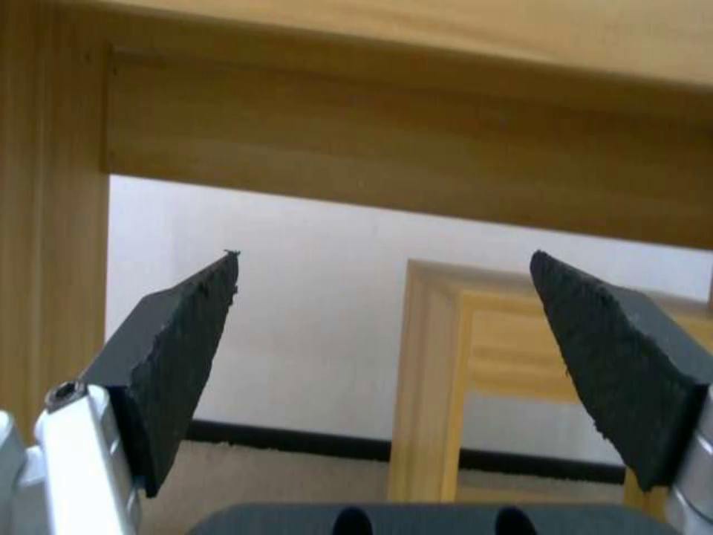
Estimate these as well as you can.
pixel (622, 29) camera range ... 35 centimeters
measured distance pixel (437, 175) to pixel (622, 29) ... 37 centimeters
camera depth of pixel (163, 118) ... 71 centimeters
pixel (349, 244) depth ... 101 centimeters
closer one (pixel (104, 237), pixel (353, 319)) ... pixel (104, 237)
